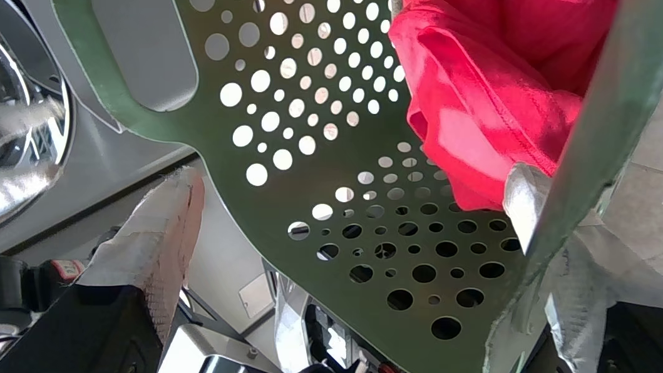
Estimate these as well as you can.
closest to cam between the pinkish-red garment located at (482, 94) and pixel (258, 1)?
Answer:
pinkish-red garment located at (482, 94)
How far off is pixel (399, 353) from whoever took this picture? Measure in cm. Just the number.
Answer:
26.7
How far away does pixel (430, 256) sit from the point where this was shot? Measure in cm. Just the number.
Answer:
33.1
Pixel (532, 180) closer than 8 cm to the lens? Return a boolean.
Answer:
False
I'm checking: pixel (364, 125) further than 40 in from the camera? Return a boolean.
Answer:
False
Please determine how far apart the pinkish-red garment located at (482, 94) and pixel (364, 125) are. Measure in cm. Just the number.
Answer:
24.7
